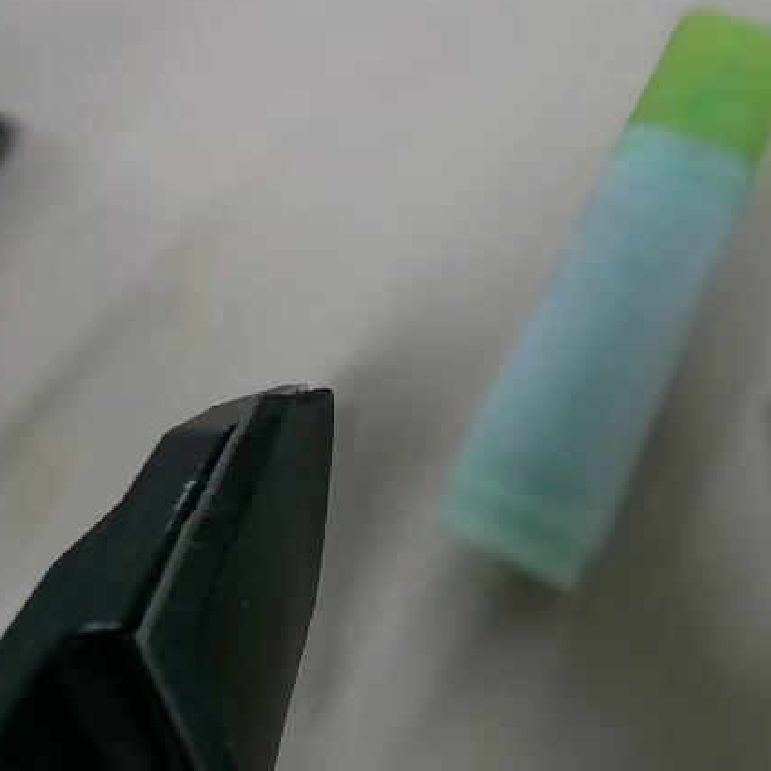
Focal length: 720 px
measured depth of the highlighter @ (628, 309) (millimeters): 108
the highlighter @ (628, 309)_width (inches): 0.9
